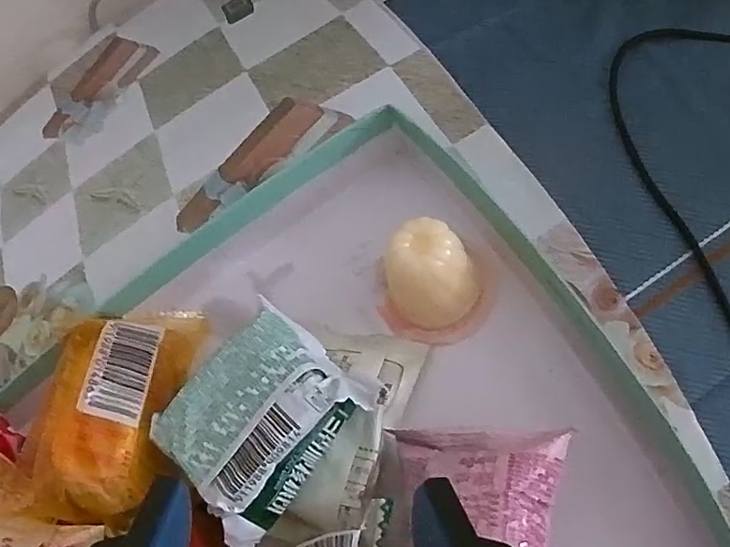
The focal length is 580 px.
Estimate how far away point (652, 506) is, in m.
0.169
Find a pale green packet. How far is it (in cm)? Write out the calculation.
Pixel: (250, 423)
Endpoints: (195, 373), (310, 471)
Span in the image = sqrt((310 - 195)^2 + (471 - 373)^2) = 151 px
Real span: about 5.3 cm
Distance from the camera = focal length * real span / span in the image = 580 * 5.3 / 151 = 20.4 cm
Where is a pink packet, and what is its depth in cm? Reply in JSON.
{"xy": [507, 478], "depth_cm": 15.8}
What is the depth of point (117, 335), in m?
0.226
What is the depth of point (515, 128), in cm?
23.9
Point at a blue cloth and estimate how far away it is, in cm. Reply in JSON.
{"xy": [532, 72], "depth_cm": 24.5}
